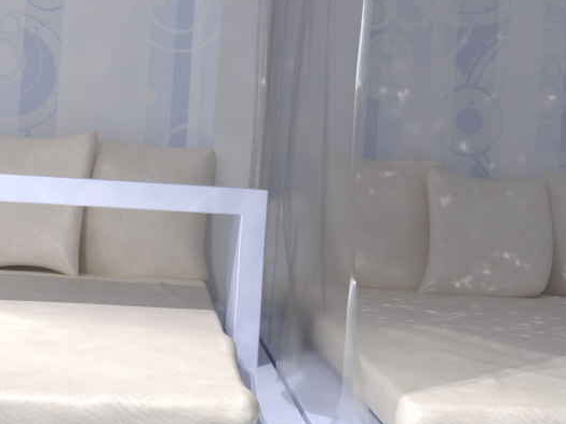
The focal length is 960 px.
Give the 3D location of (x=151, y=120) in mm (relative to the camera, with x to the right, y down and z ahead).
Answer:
(-518, -363, 3781)

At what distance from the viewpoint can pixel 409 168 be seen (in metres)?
3.69

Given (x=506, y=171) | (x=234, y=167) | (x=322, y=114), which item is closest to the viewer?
(x=322, y=114)

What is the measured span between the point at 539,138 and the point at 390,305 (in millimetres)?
1364

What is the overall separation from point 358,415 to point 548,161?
254 cm

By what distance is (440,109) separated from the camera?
12.9ft

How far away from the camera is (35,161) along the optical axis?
3.44m

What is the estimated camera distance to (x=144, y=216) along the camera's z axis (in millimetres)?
3439

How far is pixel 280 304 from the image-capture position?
2.54 metres

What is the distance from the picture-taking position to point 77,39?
12.3 feet

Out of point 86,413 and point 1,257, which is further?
point 1,257

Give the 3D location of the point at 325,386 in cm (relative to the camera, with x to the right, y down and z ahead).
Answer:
(8, 35, 190)

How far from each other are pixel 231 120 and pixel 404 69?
0.78 m

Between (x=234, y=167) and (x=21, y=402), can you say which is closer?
(x=21, y=402)

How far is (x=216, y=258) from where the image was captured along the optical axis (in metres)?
3.63

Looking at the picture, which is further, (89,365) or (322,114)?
(322,114)

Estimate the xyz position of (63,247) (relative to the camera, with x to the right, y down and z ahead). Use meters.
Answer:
(-0.76, 0.12, 3.30)

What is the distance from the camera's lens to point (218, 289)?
3640 mm

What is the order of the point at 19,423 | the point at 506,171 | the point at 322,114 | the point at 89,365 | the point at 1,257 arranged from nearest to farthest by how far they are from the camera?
the point at 19,423 → the point at 89,365 → the point at 322,114 → the point at 1,257 → the point at 506,171

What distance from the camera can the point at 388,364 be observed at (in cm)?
204

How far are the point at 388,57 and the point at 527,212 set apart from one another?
33.4 inches

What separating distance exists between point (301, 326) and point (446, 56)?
2208 mm

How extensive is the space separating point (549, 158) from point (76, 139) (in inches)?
76.2
